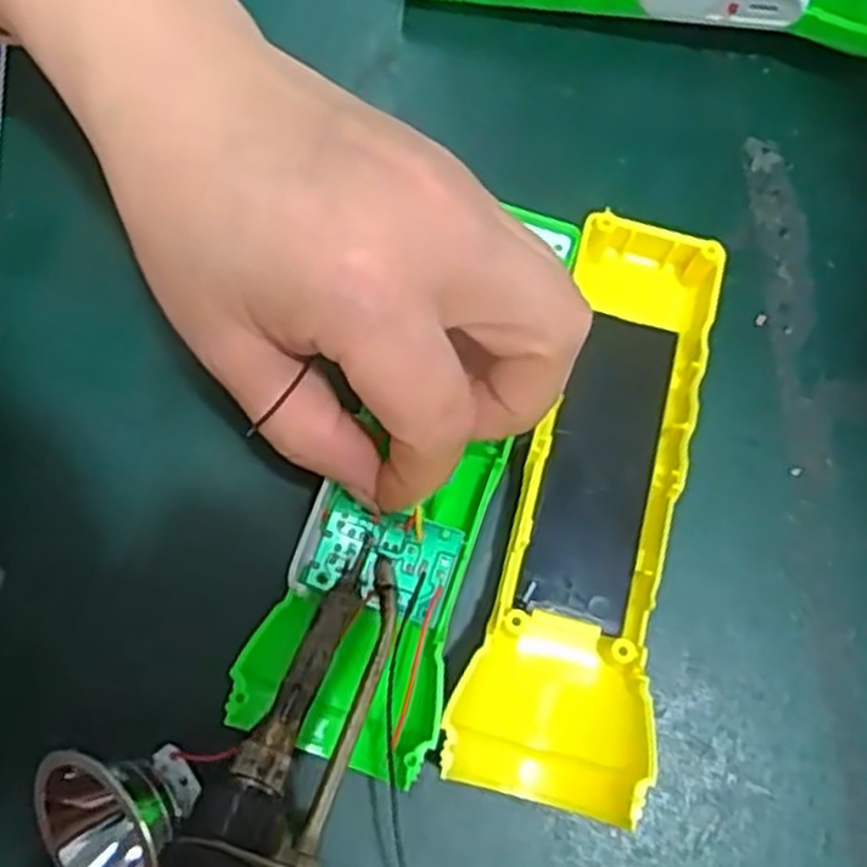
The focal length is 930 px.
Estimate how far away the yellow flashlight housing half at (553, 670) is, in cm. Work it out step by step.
Edges: (690, 235), (534, 801)
True span ≈ 16.3 cm
Span in pixels = sqrt((690 - 534)^2 + (801 - 235)^2) = 587 px
Distance from the camera = focal length * true span / span in pixels = 930 * 16.3 / 587 = 25.8 cm
